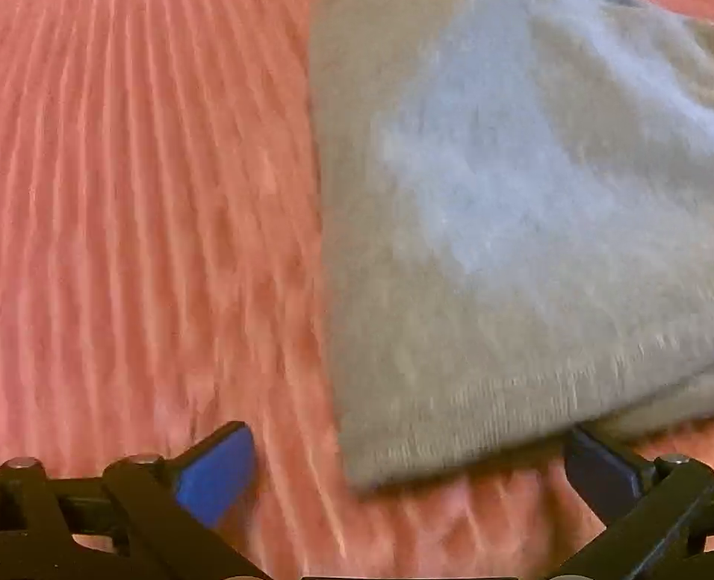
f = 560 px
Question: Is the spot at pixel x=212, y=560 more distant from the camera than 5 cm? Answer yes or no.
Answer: Yes

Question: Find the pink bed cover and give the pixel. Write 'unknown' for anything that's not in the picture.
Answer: x=69, y=172

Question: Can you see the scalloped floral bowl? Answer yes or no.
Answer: No

